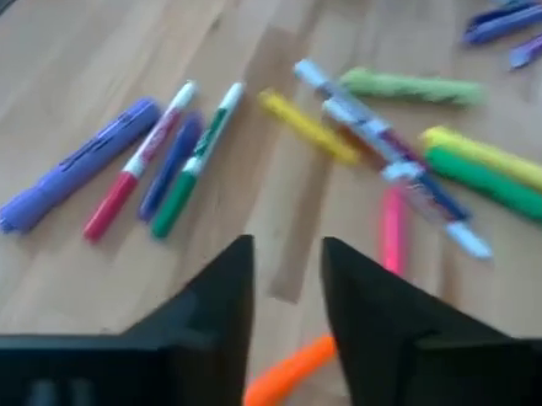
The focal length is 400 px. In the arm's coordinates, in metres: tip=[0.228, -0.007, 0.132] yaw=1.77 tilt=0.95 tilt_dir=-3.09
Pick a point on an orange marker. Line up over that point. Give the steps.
Orange marker: pixel (286, 372)
Spot straight below the gripper: (227, 355)
Offset right in the image: about 0.032 m
Offset up in the image: about -0.008 m
Image right, in the arm's axes = (cos(yaw), sin(yaw)) = (cos(1.77), sin(1.77)) = (-0.198, 0.980)
Image up, in the arm's axes = (-sin(yaw), cos(yaw)) = (-0.980, -0.198)
Move = offset right * image right + offset up * image up = 0.032 * (-0.198, 0.980) + (-0.008) * (-0.980, -0.198) = (0.002, 0.033) m
New position = tip + move = (0.228, -0.007) + (0.002, 0.033) = (0.230, 0.026) m
Distance to move = sqrt(0.002^2 + 0.033^2) = 0.033 m
Lined up before moving (within 0.02 m)? 0.033 >= 0.02, so no
